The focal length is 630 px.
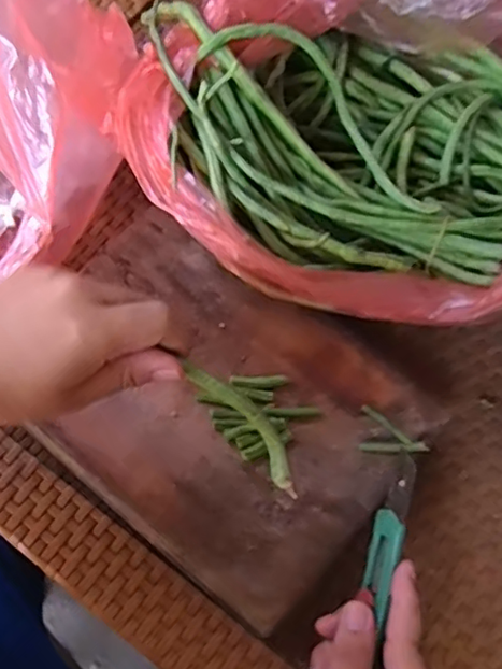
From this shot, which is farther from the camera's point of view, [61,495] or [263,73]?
[263,73]

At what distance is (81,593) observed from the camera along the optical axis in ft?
1.41

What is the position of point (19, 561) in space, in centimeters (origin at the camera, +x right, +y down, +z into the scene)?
(-21.4, 21.2, 54.0)

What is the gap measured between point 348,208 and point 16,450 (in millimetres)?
305

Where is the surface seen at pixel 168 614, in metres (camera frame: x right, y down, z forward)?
(-0.061, 0.205, 0.435)

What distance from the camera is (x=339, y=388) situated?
50.7 cm

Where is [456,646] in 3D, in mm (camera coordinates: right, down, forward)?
(150, 235, 471)

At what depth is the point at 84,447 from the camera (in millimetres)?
447

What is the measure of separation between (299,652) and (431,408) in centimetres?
20.8

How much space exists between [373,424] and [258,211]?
0.18 meters

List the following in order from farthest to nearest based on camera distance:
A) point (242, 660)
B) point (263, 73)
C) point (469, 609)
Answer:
point (263, 73)
point (469, 609)
point (242, 660)

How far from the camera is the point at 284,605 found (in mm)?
420

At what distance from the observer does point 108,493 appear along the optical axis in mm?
438

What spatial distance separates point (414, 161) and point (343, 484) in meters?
0.27

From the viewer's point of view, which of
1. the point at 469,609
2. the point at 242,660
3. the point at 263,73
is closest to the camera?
the point at 242,660

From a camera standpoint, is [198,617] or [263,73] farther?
[263,73]

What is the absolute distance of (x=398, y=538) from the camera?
1.265 feet

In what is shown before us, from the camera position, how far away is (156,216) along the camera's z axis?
536 millimetres

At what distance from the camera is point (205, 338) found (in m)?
0.51

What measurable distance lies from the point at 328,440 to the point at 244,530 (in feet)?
0.32

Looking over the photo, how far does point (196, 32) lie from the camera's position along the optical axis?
0.48 metres

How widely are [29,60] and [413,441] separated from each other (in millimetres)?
368
